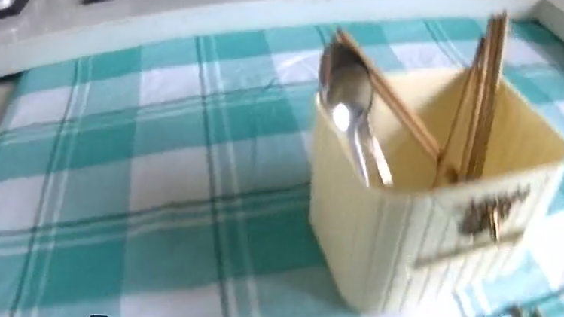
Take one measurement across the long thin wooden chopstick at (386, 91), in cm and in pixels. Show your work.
Actual size ≈ 12.2 cm
Edges: (337, 31), (438, 155)
Size in pixels = √((438 - 337)² + (155 - 31)²) = 160 px
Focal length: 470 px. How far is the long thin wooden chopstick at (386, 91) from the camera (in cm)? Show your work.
Depth = focal length · actual size / size in pixels = 470 · 12.2 / 160 = 35.8 cm
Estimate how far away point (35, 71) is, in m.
0.591
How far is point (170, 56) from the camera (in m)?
0.603
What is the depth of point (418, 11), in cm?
69.1
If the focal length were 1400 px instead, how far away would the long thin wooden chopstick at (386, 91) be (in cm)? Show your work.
Depth = focal length · actual size / size in pixels = 1400 · 12.2 / 160 = 106.8 cm
